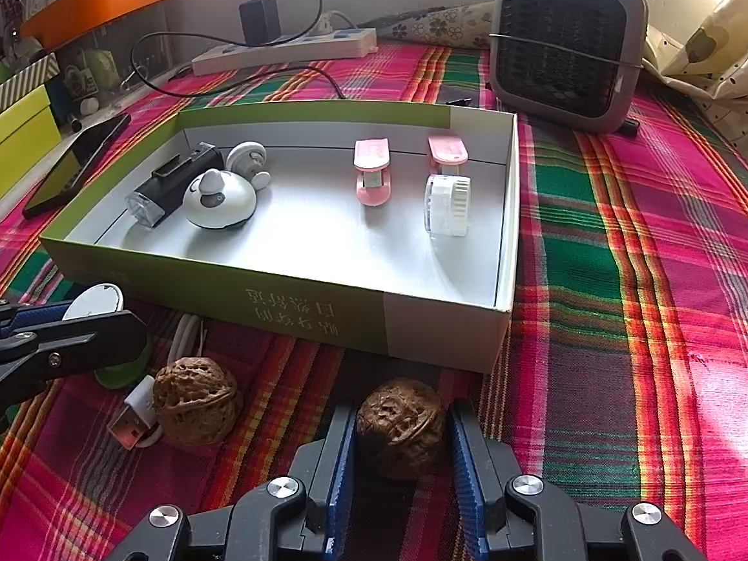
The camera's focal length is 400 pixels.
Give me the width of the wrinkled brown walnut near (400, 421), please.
roughly 24 mm
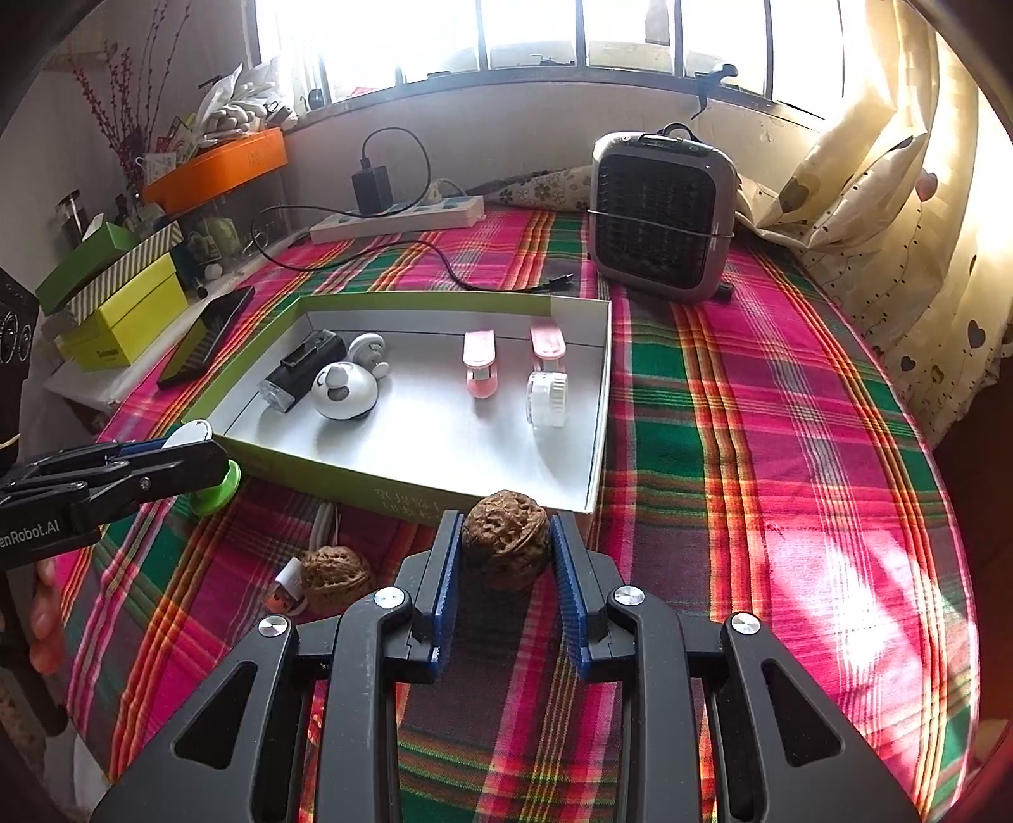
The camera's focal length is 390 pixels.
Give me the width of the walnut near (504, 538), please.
roughly 24 mm
